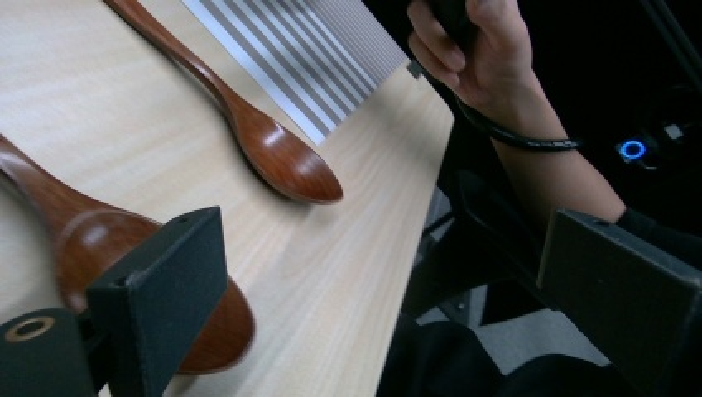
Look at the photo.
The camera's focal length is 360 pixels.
what depth is the surface at [123, 247] at
Measure in inches. Around 4 inches
How far is the surface at [73, 144] from me, looking through this camera? Measure in inches. Around 5 inches
Compute the depth of the surface at [459, 305] in camera coordinates. Measure in inches. Around 55 inches
Using depth, how far is the surface at [73, 144] from the surface at [353, 204]? Measure in inches. Around 6 inches
Out of the surface at [189, 95] and the surface at [353, 204], which one is the farther away? The surface at [353, 204]
Calculate the distance from the surface at [189, 95] to the surface at [479, 278]. Measure in inches. Around 16 inches
Depth of the surface at [391, 66] from the viewer? Measure in inches. Around 16 inches
